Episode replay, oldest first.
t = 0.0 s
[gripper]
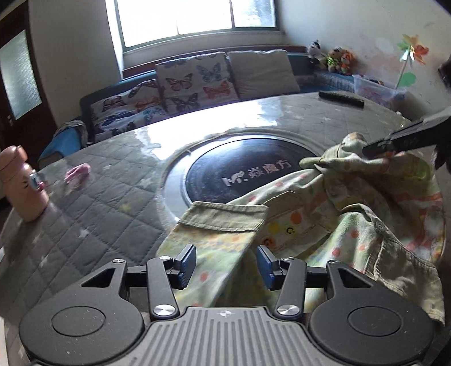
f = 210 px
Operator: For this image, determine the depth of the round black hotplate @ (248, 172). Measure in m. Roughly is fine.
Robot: Around 0.33 m.
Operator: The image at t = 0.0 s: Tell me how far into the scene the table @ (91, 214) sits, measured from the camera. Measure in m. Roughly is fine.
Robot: 0.29 m from the camera.
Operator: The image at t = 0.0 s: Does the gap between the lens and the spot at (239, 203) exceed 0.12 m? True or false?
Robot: true
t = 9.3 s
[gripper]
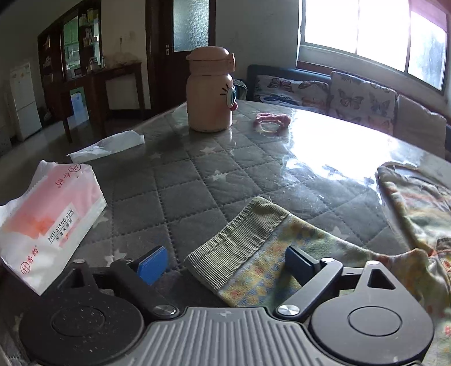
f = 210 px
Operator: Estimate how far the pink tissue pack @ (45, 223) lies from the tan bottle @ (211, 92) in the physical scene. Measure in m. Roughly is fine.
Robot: Straight line: 0.30 m.
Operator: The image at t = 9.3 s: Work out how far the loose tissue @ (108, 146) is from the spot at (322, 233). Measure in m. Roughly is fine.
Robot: Close to 0.34 m.
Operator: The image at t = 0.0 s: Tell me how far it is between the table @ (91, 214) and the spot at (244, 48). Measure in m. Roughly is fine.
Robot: approx 2.44 m
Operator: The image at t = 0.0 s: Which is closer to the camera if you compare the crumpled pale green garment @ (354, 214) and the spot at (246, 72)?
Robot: Pretty sure it's the crumpled pale green garment @ (354, 214).
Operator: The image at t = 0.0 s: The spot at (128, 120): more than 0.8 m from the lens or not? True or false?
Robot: true
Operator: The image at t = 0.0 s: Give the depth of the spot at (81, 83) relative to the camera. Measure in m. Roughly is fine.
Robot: The spot at (81, 83) sits about 1.44 m away.
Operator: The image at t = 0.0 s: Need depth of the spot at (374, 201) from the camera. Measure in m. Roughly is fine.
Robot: The spot at (374, 201) sits about 0.21 m away.
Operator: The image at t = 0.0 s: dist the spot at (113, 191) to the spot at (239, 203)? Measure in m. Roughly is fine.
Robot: I get 0.23 m.
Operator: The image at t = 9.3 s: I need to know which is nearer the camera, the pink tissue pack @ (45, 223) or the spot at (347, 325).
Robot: Going with the spot at (347, 325).
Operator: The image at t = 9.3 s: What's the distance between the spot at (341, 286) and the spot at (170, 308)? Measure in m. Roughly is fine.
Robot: Somewhere around 0.07 m.
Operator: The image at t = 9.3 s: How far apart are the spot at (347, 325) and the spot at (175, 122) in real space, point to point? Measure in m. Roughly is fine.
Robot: approx 0.43 m
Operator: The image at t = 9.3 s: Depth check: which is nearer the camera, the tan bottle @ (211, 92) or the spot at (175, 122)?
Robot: The tan bottle @ (211, 92), by the look of it.
